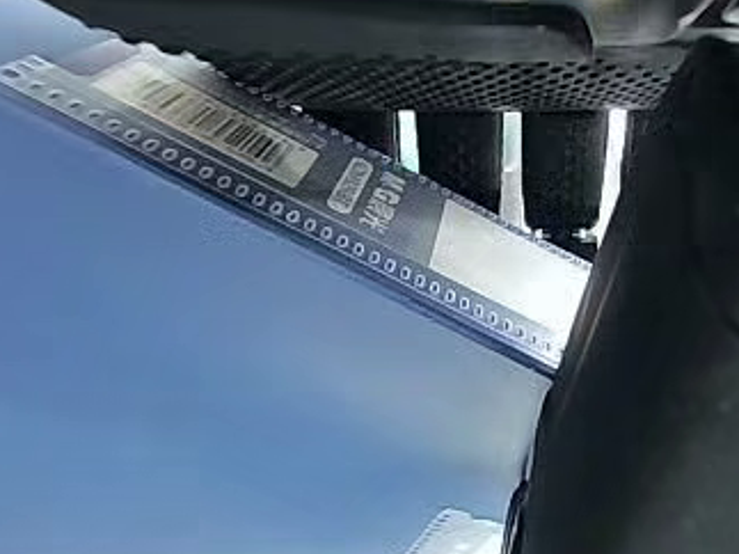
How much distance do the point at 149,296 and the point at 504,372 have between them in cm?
5.0

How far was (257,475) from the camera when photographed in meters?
0.134

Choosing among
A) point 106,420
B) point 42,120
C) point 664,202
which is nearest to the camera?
point 664,202

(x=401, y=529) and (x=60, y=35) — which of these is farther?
(x=401, y=529)

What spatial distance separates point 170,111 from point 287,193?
0.064ft

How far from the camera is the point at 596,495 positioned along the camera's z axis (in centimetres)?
6.9

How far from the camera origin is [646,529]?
6.5cm

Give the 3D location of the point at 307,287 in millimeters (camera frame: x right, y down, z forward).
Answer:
(-8, 1, 98)

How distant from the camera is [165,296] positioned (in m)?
0.104

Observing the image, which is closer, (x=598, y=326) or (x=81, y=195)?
(x=598, y=326)

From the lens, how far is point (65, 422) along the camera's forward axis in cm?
13.0

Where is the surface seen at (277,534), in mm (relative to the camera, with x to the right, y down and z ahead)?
(-17, 51, 150)

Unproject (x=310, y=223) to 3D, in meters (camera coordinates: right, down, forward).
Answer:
(-0.007, -0.007, 0.097)

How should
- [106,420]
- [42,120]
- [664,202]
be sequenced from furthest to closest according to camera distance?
1. [106,420]
2. [42,120]
3. [664,202]

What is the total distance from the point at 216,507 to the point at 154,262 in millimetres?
63

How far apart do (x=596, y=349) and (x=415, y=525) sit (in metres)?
0.087

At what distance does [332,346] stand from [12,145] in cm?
4.6

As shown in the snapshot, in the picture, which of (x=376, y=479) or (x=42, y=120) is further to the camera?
(x=376, y=479)

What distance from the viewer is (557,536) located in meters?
0.077

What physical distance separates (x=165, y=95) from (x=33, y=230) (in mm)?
24

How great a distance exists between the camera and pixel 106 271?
0.337 feet

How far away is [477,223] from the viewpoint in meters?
0.112

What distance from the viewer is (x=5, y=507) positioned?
0.151m
